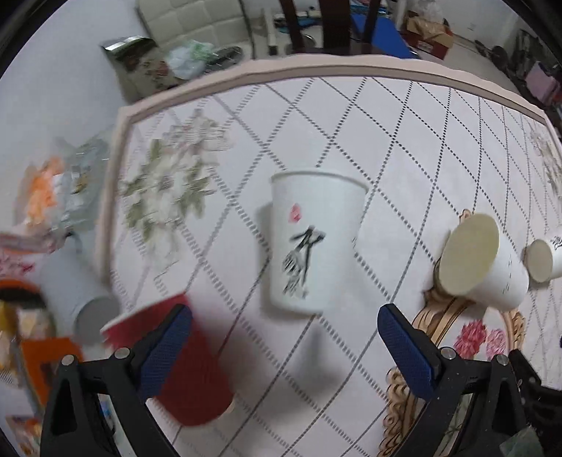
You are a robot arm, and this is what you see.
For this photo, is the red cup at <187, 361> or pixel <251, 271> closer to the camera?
The red cup at <187, 361>, I think.

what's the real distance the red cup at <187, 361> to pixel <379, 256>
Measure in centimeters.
Approximately 18.9 cm.

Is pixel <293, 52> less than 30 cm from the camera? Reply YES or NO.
NO.

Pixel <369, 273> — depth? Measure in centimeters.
It's 19.0 cm away.

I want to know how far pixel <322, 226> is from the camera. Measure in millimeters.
It's roughly 146 mm from the lens.

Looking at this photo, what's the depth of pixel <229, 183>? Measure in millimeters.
The camera is 226 mm from pixel <229, 183>.

